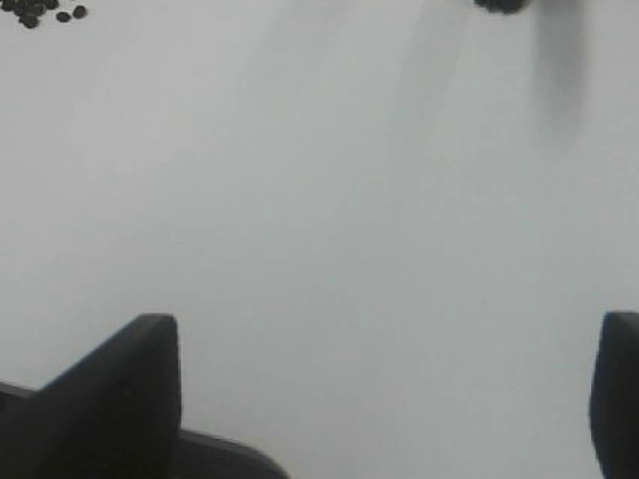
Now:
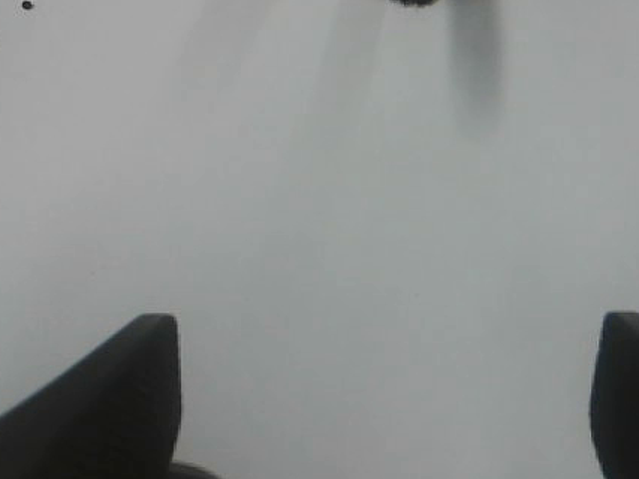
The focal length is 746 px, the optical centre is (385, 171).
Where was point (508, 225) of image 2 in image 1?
[582, 242]
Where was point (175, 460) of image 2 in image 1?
[234, 440]
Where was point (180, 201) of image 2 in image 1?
[255, 186]
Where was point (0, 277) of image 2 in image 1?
[79, 243]
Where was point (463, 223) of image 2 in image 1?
[535, 236]
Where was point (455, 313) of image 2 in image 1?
[522, 326]
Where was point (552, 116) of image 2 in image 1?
[635, 136]
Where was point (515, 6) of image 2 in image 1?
[604, 22]
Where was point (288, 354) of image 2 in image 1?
[351, 348]
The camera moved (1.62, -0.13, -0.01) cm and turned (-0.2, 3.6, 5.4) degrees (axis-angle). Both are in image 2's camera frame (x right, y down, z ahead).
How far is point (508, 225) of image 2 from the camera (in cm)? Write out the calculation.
Match in image 1: (582, 242)
Lens distortion: small
With the camera's turn undone = (582, 242) rotated by (0.2, -3.6, -5.4) degrees = (538, 222)
Shift in x = 538 - 508 = 30 px
Pixels from centre = 538 - 385 = 153 px
Depth = (focal length * move right - pixels from centre * move ahead) / shift = (746 * 1.62 - 153 * (-0.01)) / 30 = (1208.52 - (-1.53)) / 30 = 1210.05 / 30 = 40.3 cm
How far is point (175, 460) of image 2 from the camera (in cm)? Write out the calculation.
Match in image 1: (234, 440)
Lens distortion: small
With the camera's turn undone = (234, 440) rotated by (0.2, -3.6, -5.4) degrees = (211, 456)
Shift in x = 211 - 175 = 36 px
Pixels from centre = 211 - 385 = -174 px
Depth = (focal length * move right - pixels from centre * move ahead) / shift = (746 * 1.62 - (-174) * (-0.01)) / 36 = (1208.52 - 1.74) / 36 = 1206.78 / 36 = 33.5 cm
